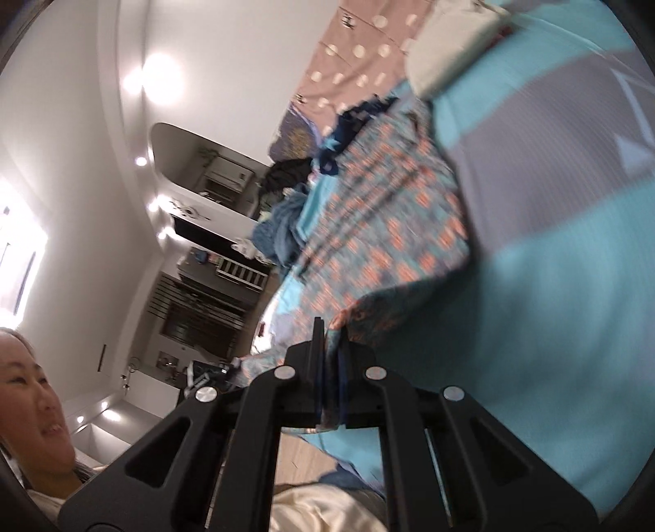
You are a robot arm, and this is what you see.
Estimate the distance between the camera and the point at [138, 216]. Tell me briefly. Maybe 3025 mm.
Estimate the distance between the camera and the point at [479, 171]. Tell me briefly. Maybe 186 mm.
Estimate the distance between the camera and the point at [408, 56]. Tell me briefly. Maybe 373 mm.
Estimate the distance between the camera and the point at [486, 305]. Tell me briefly. Maybe 140 mm.
Estimate the distance between the camera and the point at [256, 55]. Tell me briefly. Maybe 1168 mm.
Estimate the distance between the camera and the point at [393, 113]. Tell me briefly. Maybe 462 mm.
Need depth of the point at [221, 89] from the camera. Tell me briefly. 1443 mm or so.
How far does the point at [256, 55] sit from the point at [408, 56]? Tell me briefly. Approximately 1337 mm.
